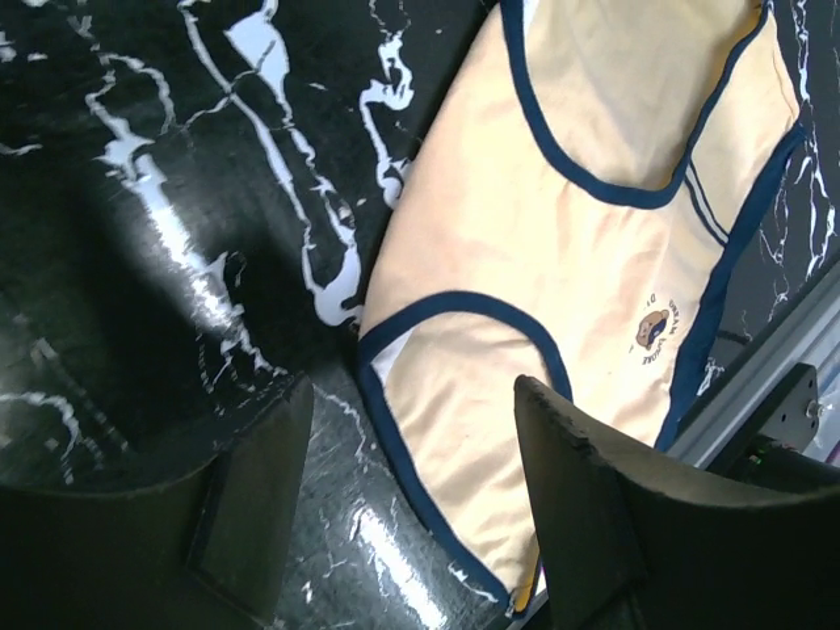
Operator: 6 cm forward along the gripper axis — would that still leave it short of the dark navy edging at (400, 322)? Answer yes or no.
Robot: no
